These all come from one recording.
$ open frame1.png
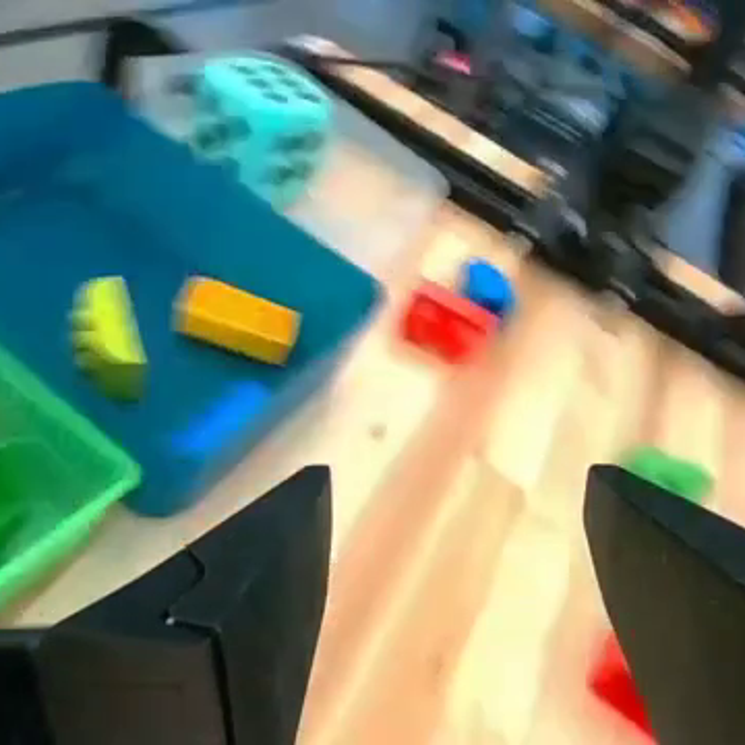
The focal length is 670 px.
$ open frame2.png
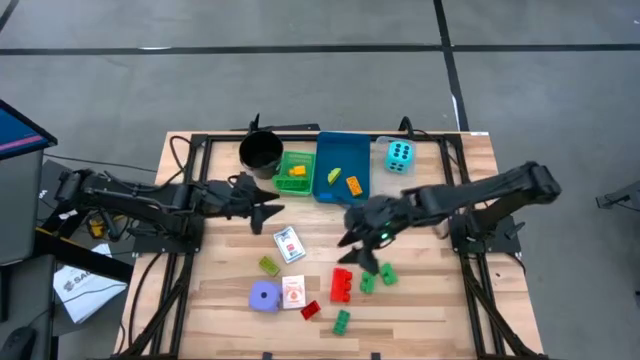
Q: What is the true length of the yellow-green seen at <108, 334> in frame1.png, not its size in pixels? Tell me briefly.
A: Maybe 6.7 cm.
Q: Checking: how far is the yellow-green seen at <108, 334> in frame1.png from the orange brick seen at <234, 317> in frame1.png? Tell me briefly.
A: About 7.8 cm apart.
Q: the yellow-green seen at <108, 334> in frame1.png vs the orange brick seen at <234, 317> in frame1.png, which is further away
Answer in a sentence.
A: The orange brick is farther.
